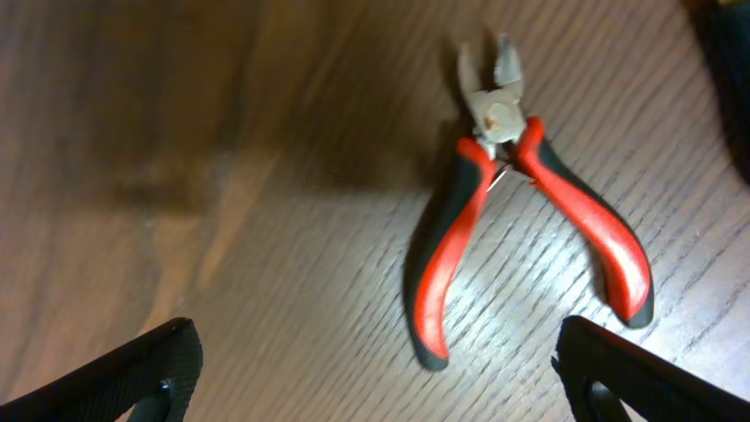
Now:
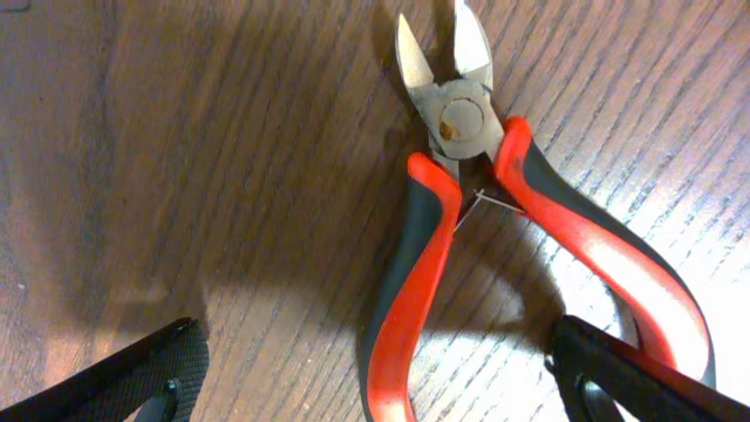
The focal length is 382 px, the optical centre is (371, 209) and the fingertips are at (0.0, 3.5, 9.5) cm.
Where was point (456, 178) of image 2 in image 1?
[491, 155]
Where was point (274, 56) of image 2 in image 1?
[370, 63]
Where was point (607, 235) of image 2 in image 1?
[587, 200]
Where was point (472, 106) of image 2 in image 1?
[506, 107]
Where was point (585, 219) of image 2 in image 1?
[574, 188]
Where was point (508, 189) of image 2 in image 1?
[525, 163]
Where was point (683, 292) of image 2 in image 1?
[638, 247]
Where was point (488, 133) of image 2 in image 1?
[515, 126]
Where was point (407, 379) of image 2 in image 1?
[443, 301]
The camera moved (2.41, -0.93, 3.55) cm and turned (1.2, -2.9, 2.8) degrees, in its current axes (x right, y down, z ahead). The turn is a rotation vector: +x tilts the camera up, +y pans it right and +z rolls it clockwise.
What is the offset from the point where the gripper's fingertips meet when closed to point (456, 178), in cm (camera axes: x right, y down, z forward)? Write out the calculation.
In image 1: (491, 155)
Lens distortion: small
Corrected for the turn = (491, 155) rotated by (-1.2, 2.9, -2.8) degrees = (510, 156)
Shift in x = 510 - 456 = 54 px
Pixels from centre = 510 - 371 = 139 px
Depth = (focal length × move right - pixels from centre × move ahead) / shift = (382 × 2.41 - 139 × 3.55) / 54 = (920.62 - 493.45) / 54 = 427.17 / 54 = 7.9 cm
Right of the camera = (x - centre x) × depth / focal length = (456 - 371) × 7.9 / 382 = 1.8 cm
Down from the camera = (y - centre y) × depth / focal length = (178 - 209) × 7.9 / 382 = -0.6 cm
From the fingertips = (right, down, depth) - fingertips = (1.8, -0.6, 7.9) - (0.0, 3.5, 9.5) = (1.8, -4.1, -1.6) cm
Between the fingers? no
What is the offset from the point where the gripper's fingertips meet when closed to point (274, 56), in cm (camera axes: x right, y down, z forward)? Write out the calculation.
In image 1: (370, 63)
Lens distortion: small
Corrected for the turn = (370, 63) rotated by (-1.2, 2.9, -2.8) degrees = (382, 72)
Shift in x = 382 - 274 = 108 px
Pixels from centre = 382 - 371 = 11 px
Depth = (focal length × move right - pixels from centre × move ahead) / shift = (382 × 2.41 - 11 × 3.55) / 108 = (920.62 - 39.05) / 108 = 881.57 / 108 = 8.2 cm
Right of the camera = (x - centre x) × depth / focal length = (274 - 371) × 8.2 / 382 = -2.1 cm
Down from the camera = (y - centre y) × depth / focal length = (56 - 209) × 8.2 / 382 = -3.3 cm
From the fingertips = (right, down, depth) - fingertips = (-2.1, -3.3, 8.2) - (0.0, 3.5, 9.5) = (-2.1, -6.8, -1.3) cm
Between the fingers? no
